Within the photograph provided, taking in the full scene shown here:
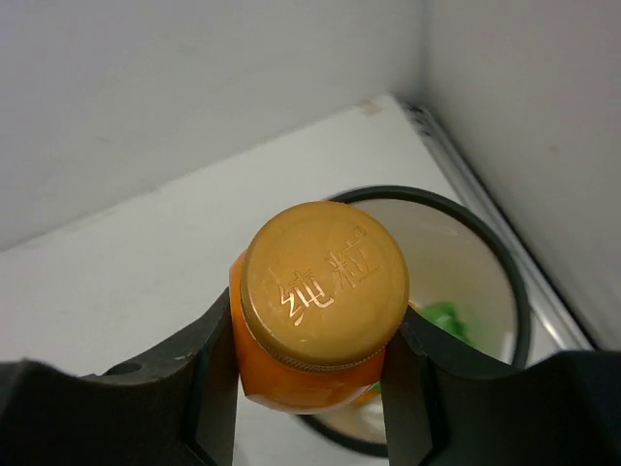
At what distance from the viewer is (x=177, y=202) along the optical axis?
0.639 m

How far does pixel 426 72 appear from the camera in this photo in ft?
2.059

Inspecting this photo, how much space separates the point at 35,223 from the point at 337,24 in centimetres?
57.7

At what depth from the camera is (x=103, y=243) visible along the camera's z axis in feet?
2.069

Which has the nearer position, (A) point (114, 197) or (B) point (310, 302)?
(B) point (310, 302)

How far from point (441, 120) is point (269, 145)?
29.7 cm

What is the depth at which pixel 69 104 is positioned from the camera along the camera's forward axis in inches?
18.95

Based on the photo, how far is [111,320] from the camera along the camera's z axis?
1.869 ft

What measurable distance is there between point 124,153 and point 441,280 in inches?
19.30

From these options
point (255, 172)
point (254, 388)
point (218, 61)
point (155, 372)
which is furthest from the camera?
point (255, 172)

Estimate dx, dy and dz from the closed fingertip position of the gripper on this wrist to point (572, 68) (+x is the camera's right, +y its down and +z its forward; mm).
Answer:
(236, -175, 193)

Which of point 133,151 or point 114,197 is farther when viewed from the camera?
point 114,197

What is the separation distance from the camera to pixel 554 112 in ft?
1.269

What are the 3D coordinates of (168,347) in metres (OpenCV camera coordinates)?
(-0.034, 0.026, 0.089)

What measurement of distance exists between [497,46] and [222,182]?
17.25 inches

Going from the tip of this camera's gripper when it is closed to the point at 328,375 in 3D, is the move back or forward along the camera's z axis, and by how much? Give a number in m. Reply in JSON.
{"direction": "back", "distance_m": 0.049}

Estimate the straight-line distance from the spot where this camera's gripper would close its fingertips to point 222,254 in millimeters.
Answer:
458

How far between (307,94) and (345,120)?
0.283ft

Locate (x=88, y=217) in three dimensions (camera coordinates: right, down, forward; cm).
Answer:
(-39.3, -3.1, 65.7)

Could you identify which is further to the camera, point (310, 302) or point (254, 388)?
point (254, 388)

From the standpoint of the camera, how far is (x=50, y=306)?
0.598 m

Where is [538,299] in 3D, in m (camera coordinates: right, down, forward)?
(0.300, 0.086, 0.510)

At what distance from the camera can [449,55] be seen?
537 mm

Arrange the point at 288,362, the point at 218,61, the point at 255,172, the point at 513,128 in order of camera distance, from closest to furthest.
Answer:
the point at 288,362 < the point at 513,128 < the point at 218,61 < the point at 255,172

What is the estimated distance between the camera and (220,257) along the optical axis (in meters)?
0.583

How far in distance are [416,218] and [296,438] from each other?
31.7 centimetres

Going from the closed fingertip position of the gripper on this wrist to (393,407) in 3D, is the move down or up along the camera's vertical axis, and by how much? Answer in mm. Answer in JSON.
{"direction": "down", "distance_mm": 24}
